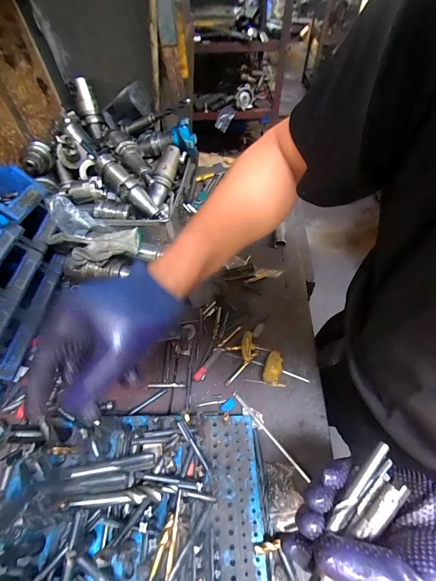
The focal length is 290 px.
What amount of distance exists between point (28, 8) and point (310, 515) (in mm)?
969

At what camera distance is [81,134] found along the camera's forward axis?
0.720 m

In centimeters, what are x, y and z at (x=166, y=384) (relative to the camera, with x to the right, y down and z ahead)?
(-8.3, 15.0, 45.6)

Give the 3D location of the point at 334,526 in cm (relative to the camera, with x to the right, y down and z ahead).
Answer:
(9.4, 19.1, 23.1)

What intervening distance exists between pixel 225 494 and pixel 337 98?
0.445 meters

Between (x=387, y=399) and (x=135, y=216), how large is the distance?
563mm

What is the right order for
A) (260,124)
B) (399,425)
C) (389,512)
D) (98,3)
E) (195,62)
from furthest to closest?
1. (260,124)
2. (195,62)
3. (98,3)
4. (399,425)
5. (389,512)

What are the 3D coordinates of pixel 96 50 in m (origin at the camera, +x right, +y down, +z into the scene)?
(-0.293, -0.582, 0.690)

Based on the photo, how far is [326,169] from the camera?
0.274m

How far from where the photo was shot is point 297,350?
19.40 inches

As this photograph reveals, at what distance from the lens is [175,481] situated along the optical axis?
342mm

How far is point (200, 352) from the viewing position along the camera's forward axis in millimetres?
492

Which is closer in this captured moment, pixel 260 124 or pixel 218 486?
pixel 218 486

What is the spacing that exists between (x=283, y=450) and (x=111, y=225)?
20.19 inches

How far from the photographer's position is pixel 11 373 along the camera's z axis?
441mm

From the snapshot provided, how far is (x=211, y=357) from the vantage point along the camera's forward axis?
481 mm

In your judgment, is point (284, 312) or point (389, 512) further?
point (284, 312)

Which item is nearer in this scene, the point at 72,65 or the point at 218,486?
the point at 218,486

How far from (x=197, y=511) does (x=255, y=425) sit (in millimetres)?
134

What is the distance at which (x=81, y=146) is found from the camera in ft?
2.015

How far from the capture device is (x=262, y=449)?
0.406 m

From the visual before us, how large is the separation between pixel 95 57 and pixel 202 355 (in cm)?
78.8

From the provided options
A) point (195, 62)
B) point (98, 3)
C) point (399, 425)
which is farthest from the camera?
point (195, 62)
